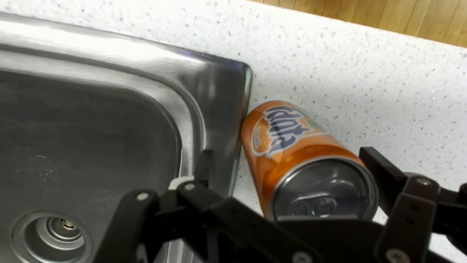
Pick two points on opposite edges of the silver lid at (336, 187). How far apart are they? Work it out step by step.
Physical span ≈ 4.9 cm
Edge pixels: (276, 188), (376, 187)
Apparent span = sqrt((376 - 276)^2 + (188 - 187)^2) = 100 px
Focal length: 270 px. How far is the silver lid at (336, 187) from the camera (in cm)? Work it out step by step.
Distance = focal length * physical span / apparent span = 270 * 4.9 / 100 = 13.2 cm
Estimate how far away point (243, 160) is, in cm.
23.8
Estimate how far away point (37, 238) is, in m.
0.414
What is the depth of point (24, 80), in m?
0.279
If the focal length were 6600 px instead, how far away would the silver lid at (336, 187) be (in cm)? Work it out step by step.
Distance = focal length * physical span / apparent span = 6600 * 4.9 / 100 = 323.4 cm
